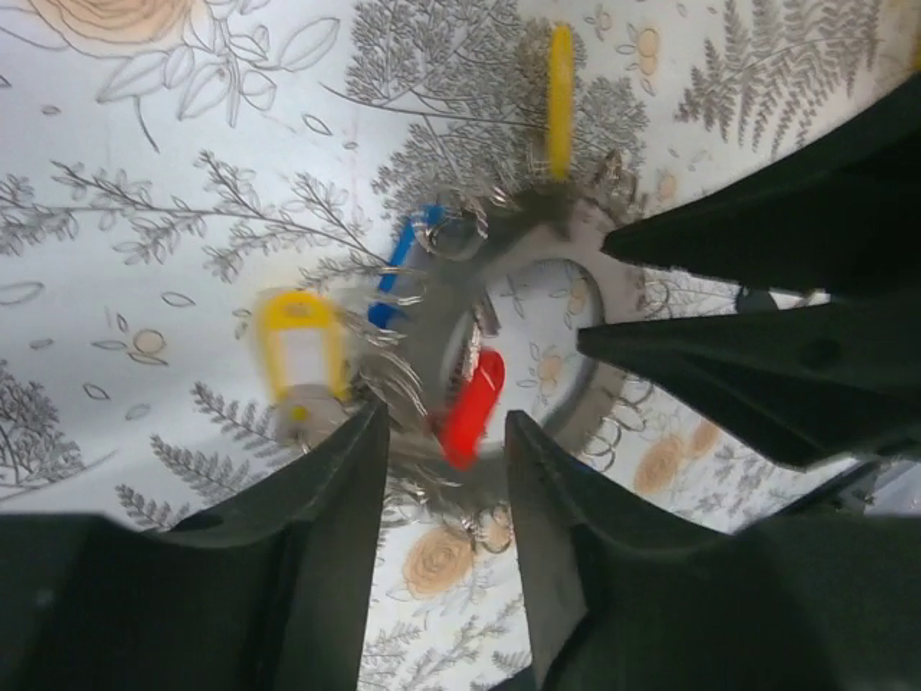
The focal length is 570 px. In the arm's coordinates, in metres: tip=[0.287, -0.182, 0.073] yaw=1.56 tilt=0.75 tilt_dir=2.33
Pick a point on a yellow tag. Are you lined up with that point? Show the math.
Yellow tag: at (298, 327)
Going straight down, the gripper lands at: (356, 353)
Gap right in the picture ≈ -0.018 m
Gap up in the picture ≈ 0.013 m
Picture right, in the arm's axes = (cos(yaw), sin(yaw)) = (cos(1.56), sin(1.56)) = (0.011, 1.000)
Picture up, in the arm's axes = (-sin(yaw), cos(yaw)) = (-1.000, 0.011)
Move = gap right · picture right + gap up · picture up = -0.018 · (0.011, 1.000) + 0.013 · (-1.000, 0.011) = (-0.013, -0.018) m
New position = tip + move = (0.287, -0.182) + (-0.013, -0.018) = (0.274, -0.200) m
Distance to move = √((-0.013)² + (-0.018)²) = 0.022 m
Lined up (within 0.02 m)? 0.022 ≥ 0.02, so no
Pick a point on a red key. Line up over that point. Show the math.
Red key: at (465, 425)
Going straight down, the gripper lands at: (356, 353)
Gap right in the picture ≈ 0.041 m
Gap up in the picture ≈ -0.038 m
Picture right, in the arm's axes = (cos(yaw), sin(yaw)) = (cos(1.56), sin(1.56)) = (0.011, 1.000)
Picture up, in the arm's axes = (-sin(yaw), cos(yaw)) = (-1.000, 0.011)
Move = gap right · picture right + gap up · picture up = 0.041 · (0.011, 1.000) + (-0.038) · (-1.000, 0.011) = (0.038, 0.041) m
New position = tip + move = (0.287, -0.182) + (0.038, 0.041) = (0.325, -0.141) m
Distance to move = √(0.038² + 0.041²) = 0.056 m
Lined up already (within 0.02 m)? 0.056 ≥ 0.02, so no
